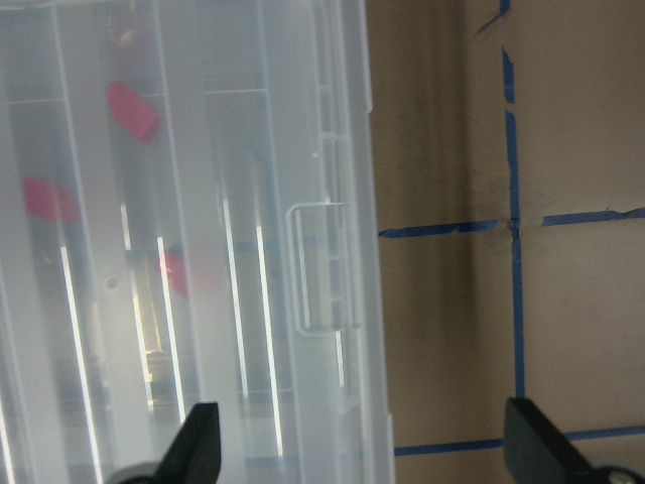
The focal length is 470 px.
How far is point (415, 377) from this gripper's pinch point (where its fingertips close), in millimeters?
353

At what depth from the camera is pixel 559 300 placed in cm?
48.3

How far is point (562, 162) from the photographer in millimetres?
465

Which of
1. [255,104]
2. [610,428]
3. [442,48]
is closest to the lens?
[255,104]

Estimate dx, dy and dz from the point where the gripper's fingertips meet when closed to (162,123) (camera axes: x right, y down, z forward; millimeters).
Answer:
(-148, -156, 226)

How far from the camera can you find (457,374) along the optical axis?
0.493 meters

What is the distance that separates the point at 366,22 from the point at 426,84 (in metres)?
0.082

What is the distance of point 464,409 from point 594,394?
0.462ft

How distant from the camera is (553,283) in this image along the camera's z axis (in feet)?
1.578

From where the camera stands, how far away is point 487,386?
49.5cm

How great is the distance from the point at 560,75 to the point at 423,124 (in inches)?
5.56

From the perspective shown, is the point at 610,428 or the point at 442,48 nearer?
the point at 442,48

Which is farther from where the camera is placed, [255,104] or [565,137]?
[565,137]

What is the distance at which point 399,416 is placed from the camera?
0.499m

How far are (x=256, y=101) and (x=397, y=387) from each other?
321mm

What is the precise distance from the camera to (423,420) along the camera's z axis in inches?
19.65

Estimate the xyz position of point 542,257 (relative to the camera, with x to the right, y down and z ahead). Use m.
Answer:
(0.219, 0.019, 0.477)

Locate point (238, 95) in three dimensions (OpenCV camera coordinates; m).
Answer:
(-0.075, -0.119, 0.385)

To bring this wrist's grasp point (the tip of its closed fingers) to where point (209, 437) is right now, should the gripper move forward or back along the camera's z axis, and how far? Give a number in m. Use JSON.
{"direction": "back", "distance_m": 0.027}

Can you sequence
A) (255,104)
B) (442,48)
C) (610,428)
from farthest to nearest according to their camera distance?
(610,428), (442,48), (255,104)

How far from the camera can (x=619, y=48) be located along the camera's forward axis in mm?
450

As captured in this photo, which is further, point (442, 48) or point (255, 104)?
point (442, 48)

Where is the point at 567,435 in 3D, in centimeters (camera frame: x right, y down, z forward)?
(26.0, 21.3, 50.4)

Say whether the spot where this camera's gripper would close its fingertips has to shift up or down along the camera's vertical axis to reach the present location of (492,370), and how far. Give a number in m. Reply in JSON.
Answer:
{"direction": "down", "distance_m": 0.079}

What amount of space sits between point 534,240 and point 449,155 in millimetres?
123

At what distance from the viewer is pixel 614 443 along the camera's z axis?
506 millimetres

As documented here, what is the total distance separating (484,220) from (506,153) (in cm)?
6.9
